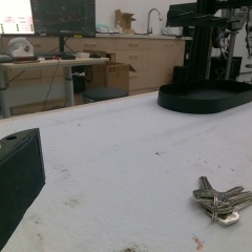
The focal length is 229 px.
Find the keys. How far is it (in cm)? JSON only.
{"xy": [223, 203], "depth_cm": 19.6}
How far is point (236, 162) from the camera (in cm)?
27.8
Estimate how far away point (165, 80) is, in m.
3.350
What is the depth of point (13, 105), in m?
1.835
